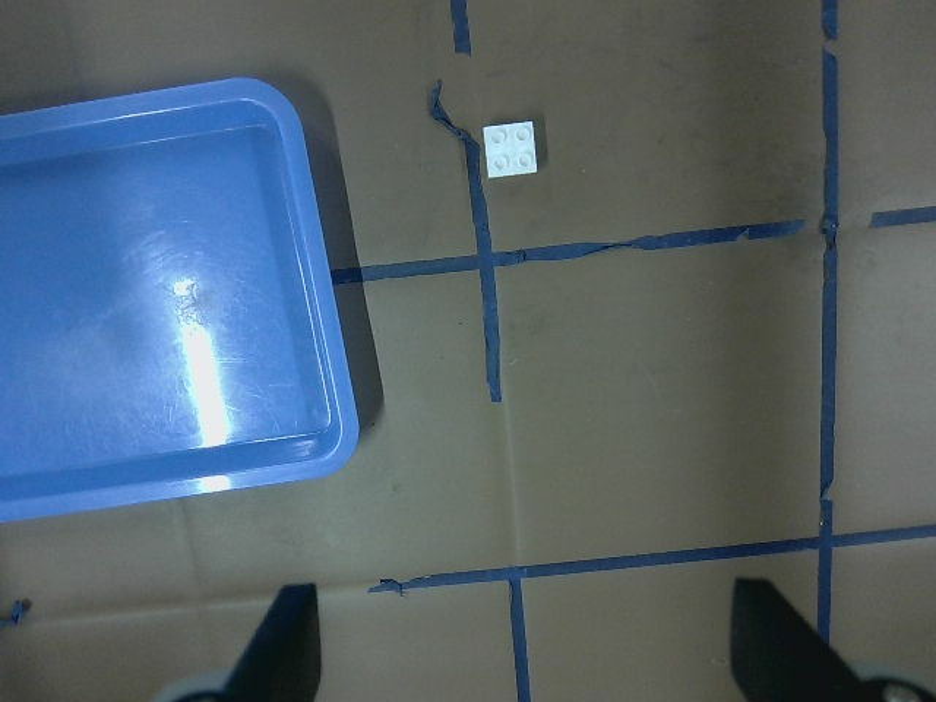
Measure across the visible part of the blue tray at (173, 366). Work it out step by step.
Real size ≈ 26.4 cm
Edges: (126, 97), (182, 494)
Size in pixels = √((182 − 126)² + (494 − 97)²) = 401 px
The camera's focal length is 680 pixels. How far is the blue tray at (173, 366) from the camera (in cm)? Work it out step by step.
Distance = focal length × real size ÷ size in pixels = 680 × 26.4 ÷ 401 = 44.8 cm
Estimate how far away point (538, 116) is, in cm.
44.7
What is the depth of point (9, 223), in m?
0.459
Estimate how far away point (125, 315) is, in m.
0.472
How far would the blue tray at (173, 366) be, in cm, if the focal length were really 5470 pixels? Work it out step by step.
Distance = focal length × real size ÷ size in pixels = 5470 × 26.4 ÷ 401 = 360.1 cm
